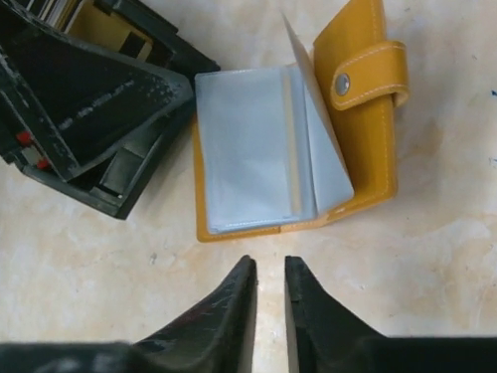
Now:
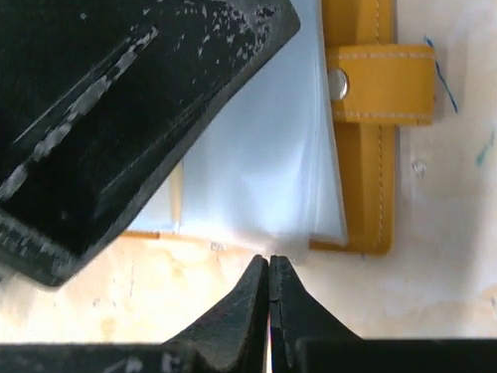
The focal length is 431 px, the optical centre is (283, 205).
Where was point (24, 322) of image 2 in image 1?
[166, 223]
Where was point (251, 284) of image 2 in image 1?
on the gripper
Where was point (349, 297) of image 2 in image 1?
[485, 194]
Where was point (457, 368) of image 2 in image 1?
on the gripper
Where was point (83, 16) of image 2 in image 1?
moved
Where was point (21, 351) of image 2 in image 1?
on the gripper
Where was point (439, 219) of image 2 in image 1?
out of view
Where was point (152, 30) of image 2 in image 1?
moved
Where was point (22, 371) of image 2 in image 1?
on the gripper
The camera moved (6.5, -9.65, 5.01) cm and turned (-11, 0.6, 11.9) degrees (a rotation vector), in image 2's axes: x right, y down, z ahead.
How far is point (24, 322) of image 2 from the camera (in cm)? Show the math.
Same point in image 1: (166, 223)
Lens distortion: small
With the camera's turn undone = (166, 223) rotated by (11, -0.6, -11.9) degrees = (158, 165)
Disparity in y = 165 - 322 = -157 px
Pixels from centre = 165 - 205 = -40 px
Depth = (focal length * move down - pixels from centre * move ahead) / disparity = (431 * (-9.65) - (-40) * 5.01) / (-157) = (-4159.15 - (-200.4)) / (-157) = -3958.75 / (-157) = 25.2 cm
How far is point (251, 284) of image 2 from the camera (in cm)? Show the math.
Same point in image 1: it moves with the camera, so can't triangulate
Depth by eye ≈ 11.2 cm
